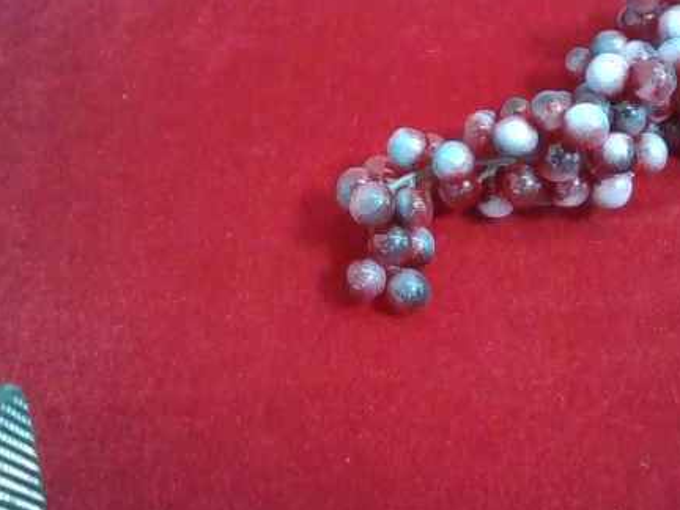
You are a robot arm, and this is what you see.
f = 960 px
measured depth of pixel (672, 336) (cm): 39.9
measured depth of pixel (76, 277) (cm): 41.7
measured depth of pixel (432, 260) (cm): 41.9
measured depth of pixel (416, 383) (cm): 38.9
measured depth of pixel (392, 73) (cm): 47.6
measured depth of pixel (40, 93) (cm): 47.0
